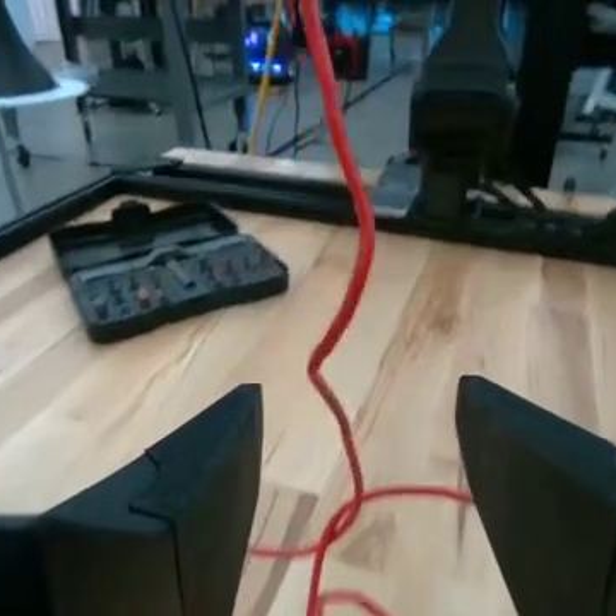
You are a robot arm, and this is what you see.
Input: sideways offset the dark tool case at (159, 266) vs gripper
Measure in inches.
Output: 5 in to the left.
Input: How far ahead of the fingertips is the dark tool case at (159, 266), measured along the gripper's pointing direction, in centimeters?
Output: Around 33 cm.
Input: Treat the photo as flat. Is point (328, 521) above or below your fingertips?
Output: Below.
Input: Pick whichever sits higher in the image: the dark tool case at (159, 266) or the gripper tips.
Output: The dark tool case at (159, 266).
